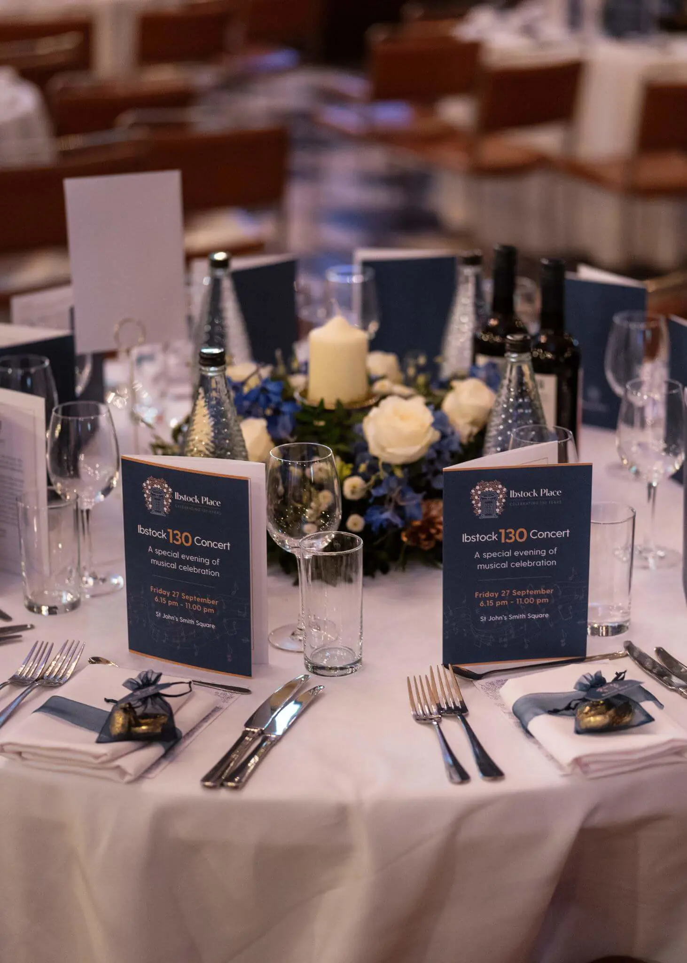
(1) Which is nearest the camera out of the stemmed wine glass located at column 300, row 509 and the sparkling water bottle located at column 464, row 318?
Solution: The stemmed wine glass
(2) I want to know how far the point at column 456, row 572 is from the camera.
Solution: 1.82 m
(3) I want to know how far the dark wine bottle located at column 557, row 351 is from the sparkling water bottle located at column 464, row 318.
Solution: 0.36 m
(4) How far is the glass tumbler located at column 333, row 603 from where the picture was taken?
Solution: 1.83 m
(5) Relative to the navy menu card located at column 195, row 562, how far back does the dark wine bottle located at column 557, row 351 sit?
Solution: 0.42 m
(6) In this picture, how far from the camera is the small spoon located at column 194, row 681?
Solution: 1.83 m
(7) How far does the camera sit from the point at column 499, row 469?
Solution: 1.79 m
